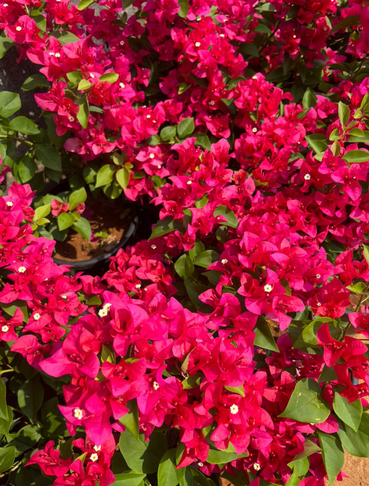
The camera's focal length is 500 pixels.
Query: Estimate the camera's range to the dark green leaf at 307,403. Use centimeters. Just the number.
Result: 63.5
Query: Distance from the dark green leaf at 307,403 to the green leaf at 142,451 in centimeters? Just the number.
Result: 22.6
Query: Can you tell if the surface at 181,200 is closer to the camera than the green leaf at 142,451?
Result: no
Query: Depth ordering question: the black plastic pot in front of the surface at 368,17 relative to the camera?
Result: no
